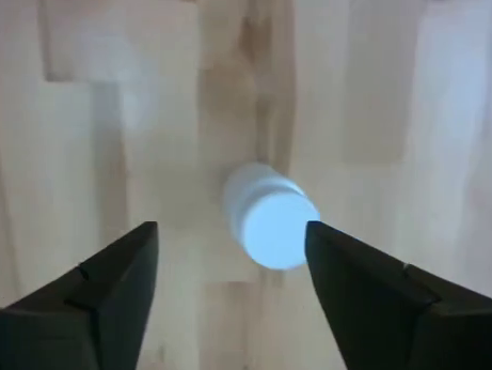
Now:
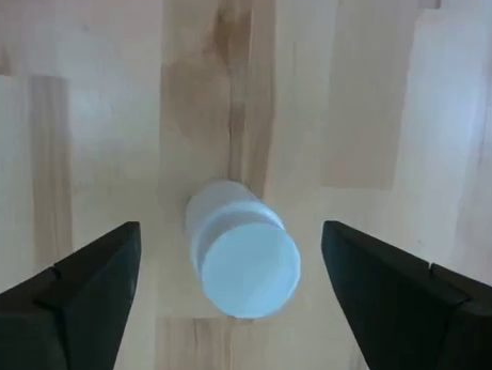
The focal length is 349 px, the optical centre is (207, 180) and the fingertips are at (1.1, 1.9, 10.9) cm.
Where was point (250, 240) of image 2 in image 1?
[280, 210]
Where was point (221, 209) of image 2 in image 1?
[254, 185]
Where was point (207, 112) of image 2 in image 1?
[237, 106]
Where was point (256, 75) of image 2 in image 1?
[278, 71]
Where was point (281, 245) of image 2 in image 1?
[306, 214]
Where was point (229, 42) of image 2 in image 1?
[254, 44]
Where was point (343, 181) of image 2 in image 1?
[358, 158]
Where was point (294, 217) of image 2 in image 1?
[317, 190]
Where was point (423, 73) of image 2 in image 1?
[429, 61]
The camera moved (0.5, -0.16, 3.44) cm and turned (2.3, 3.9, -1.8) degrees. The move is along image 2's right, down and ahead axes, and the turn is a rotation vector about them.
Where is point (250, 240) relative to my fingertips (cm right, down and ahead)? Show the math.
Match in image 1: (280, 210)
Lens distortion: small, but the point shifts too little to triangulate reliably
Depth ≈ 14.1 cm
Right of the camera = (x − centre x) × depth ÷ focal length = (250 − 207) × 14.1 ÷ 349 = 1.7 cm
Down from the camera = (y − centre y) × depth ÷ focal length = (240 − 180) × 14.1 ÷ 349 = 2.4 cm
Offset = (right, down, depth) − fingertips = (1.7, 2.4, 14.1) − (1.1, 1.9, 10.9) = (0.6, 0.5, 3.2) cm
Between the fingers? no
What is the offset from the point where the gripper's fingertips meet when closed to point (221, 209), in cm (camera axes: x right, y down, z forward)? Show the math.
Match in image 1: (254, 185)
Lens distortion: small
With the camera's turn undone = (254, 185) rotated by (-2.3, -3.9, 1.8) degrees = (230, 200)
Parallax in x = 230 − 221 = 9 px, too small to triangulate
Depth ≈ 15.0 cm
Right of the camera = (x − centre x) × depth ÷ focal length = (221 − 207) × 15.0 ÷ 349 = 0.6 cm
Down from the camera = (y − centre y) × depth ÷ focal length = (209 − 180) × 15.0 ÷ 349 = 1.2 cm
Offset = (right, down, depth) − fingertips = (0.6, 1.2, 15.0) − (1.1, 1.9, 10.9) = (-0.5, -0.7, 4.1) cm
Between the fingers? no
